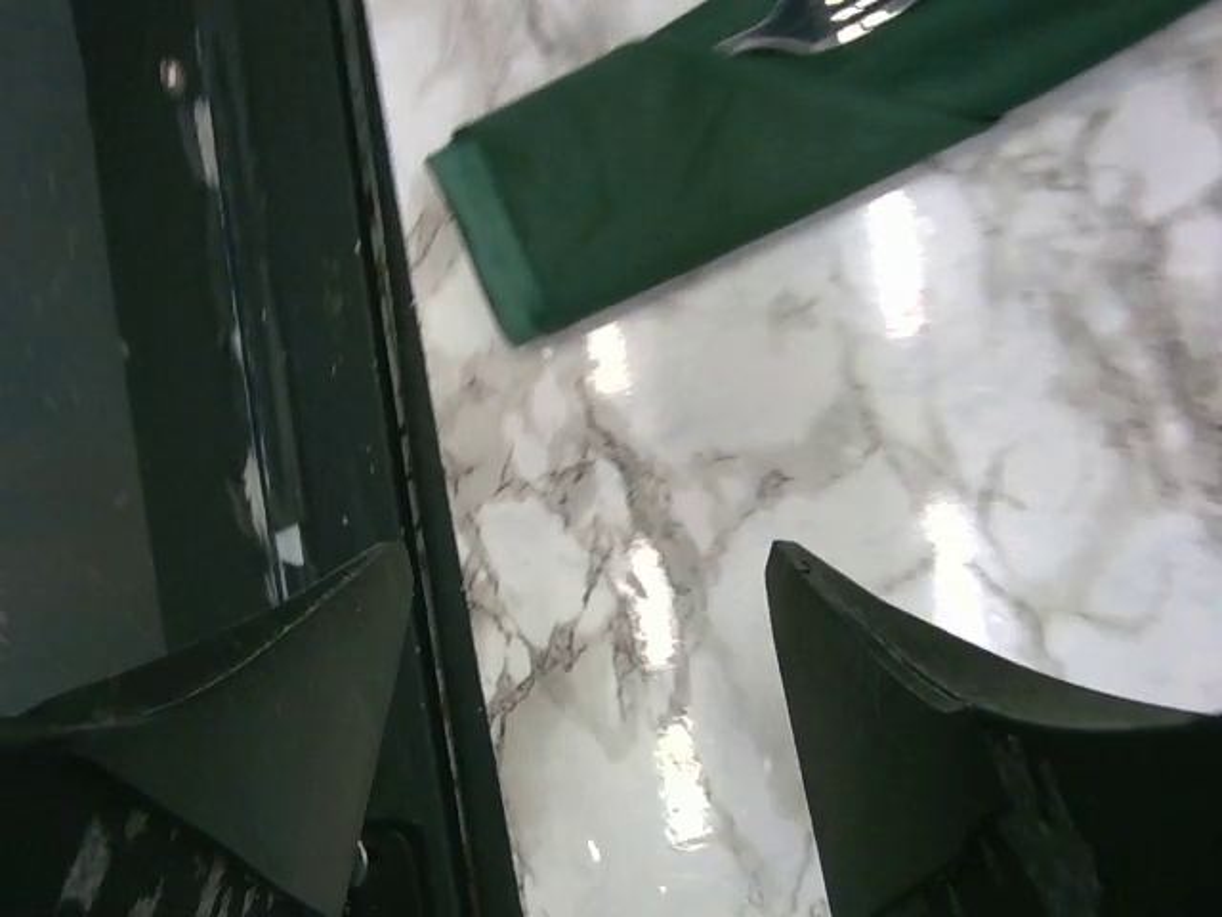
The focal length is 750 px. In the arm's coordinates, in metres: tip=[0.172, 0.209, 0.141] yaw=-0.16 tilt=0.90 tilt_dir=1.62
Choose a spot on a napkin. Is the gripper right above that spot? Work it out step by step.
Napkin: pixel (669, 153)
Spot straight below the gripper: (686, 517)
Offset right in the picture ≈ 0.000 m
Offset up in the picture ≈ 0.121 m
Picture right, in the arm's axes = (cos(yaw), sin(yaw)) = (cos(-0.16), sin(-0.16)) = (0.987, -0.159)
Picture up, in the arm's axes = (-sin(yaw), cos(yaw)) = (0.159, 0.987)
Move = offset right * picture right + offset up * picture up = 0.000 * (0.987, -0.159) + 0.121 * (0.159, 0.987) = (0.019, 0.119) m
New position = tip + move = (0.172, 0.209) + (0.019, 0.119) = (0.191, 0.328) m
Length of the move = sqrt(0.019^2 + 0.119^2) = 0.121 m
Lined up (within 0.02 m)? 0.121 >= 0.02, so no
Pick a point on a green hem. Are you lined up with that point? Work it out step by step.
Green hem: pixel (461, 170)
Spot straight below the gripper: (686, 517)
Offset right in the picture ≈ -0.073 m
Offset up in the picture ≈ 0.122 m
Picture right, in the arm's axes = (cos(yaw), sin(yaw)) = (cos(-0.16), sin(-0.16)) = (0.987, -0.159)
Picture up, in the arm's axes = (-sin(yaw), cos(yaw)) = (0.159, 0.987)
Move = offset right * picture right + offset up * picture up = -0.073 * (0.987, -0.159) + 0.122 * (0.159, 0.987) = (-0.053, 0.132) m
New position = tip + move = (0.172, 0.209) + (-0.053, 0.132) = (0.119, 0.341) m
Length of the move = sqrt((-0.053)^2 + 0.132^2) = 0.142 m
Lined up (within 0.02 m)? 0.142 >= 0.02, so no
